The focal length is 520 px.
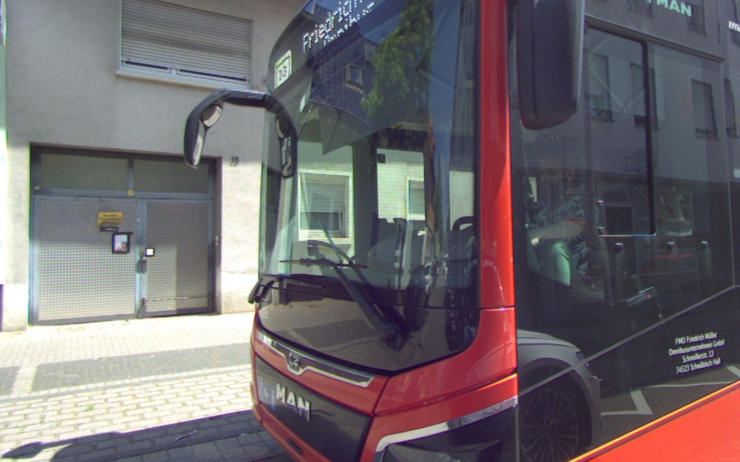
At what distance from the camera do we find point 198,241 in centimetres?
961

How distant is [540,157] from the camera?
195cm

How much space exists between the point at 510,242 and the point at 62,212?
852cm

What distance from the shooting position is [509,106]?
7.20 ft

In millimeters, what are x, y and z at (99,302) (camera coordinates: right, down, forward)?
(-4492, 1147, 8811)

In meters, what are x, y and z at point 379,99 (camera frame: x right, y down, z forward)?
(0.06, -0.77, 3.16)

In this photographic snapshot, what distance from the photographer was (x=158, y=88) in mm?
8903

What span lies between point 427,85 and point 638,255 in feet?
4.36

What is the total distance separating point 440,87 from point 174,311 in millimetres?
8168

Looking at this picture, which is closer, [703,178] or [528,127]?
[528,127]

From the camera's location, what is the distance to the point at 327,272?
340 centimetres

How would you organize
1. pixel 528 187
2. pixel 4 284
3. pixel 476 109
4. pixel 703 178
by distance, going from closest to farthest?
pixel 528 187
pixel 476 109
pixel 703 178
pixel 4 284

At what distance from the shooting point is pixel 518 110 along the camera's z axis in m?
2.05

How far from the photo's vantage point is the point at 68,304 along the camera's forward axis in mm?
8566

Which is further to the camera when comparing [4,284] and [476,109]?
[4,284]

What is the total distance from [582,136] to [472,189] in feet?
8.91

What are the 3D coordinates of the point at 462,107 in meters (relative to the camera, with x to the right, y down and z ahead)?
(0.45, -0.58, 2.50)

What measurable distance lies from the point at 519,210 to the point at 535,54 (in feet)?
1.90

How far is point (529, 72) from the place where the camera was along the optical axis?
2023 mm

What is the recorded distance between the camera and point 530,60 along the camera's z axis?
6.88ft

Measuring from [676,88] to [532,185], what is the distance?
118cm

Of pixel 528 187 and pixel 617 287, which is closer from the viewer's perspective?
pixel 528 187

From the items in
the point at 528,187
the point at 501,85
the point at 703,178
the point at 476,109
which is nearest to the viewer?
the point at 528,187
